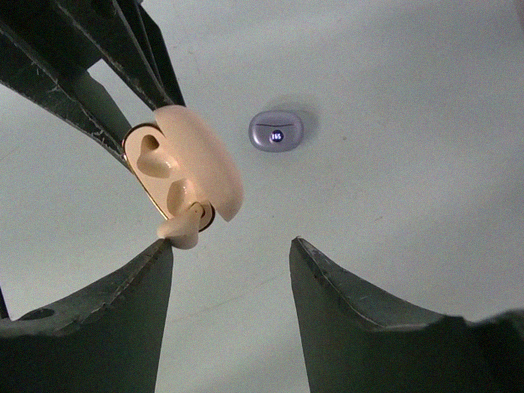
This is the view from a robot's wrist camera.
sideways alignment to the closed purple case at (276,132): Right by 5.0 cm
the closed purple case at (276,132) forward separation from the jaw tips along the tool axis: 24.3 cm
